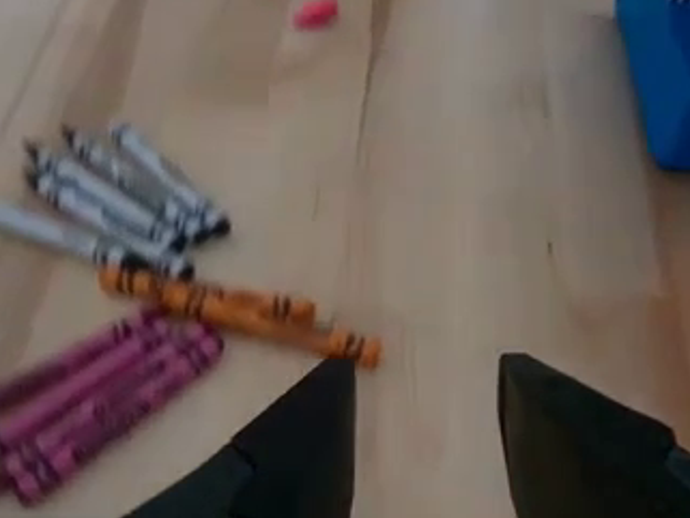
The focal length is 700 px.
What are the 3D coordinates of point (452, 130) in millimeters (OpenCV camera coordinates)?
(52, -62, 333)

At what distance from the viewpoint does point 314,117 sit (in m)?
0.34

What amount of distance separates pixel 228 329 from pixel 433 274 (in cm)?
8.4

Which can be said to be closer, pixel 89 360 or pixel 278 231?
pixel 89 360

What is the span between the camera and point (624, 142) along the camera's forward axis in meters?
0.33

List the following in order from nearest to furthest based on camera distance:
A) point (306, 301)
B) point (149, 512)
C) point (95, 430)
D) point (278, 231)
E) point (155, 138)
point (149, 512)
point (95, 430)
point (306, 301)
point (278, 231)
point (155, 138)

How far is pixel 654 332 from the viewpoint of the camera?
0.27 metres

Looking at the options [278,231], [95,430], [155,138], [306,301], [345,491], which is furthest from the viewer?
[155,138]

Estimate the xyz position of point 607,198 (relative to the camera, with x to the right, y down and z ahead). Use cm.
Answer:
(11.9, -2.7, 31.0)

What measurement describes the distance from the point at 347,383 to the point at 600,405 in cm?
3.3

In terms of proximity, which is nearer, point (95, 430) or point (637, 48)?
point (95, 430)

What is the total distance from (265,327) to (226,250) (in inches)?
1.78

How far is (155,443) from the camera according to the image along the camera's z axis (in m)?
0.24

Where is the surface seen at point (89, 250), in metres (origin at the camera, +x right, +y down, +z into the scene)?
(-0.100, -0.003, 0.278)

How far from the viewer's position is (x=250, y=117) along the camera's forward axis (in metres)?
0.33

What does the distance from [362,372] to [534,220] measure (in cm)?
10.6

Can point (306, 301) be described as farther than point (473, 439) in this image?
Yes

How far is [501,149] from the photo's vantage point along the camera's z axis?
326 millimetres

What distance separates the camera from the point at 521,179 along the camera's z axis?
31.6 centimetres

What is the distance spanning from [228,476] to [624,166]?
0.984 feet

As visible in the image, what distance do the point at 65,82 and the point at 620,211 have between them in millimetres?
268

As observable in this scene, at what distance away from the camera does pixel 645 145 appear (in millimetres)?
332

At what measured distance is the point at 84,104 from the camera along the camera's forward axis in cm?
33.5
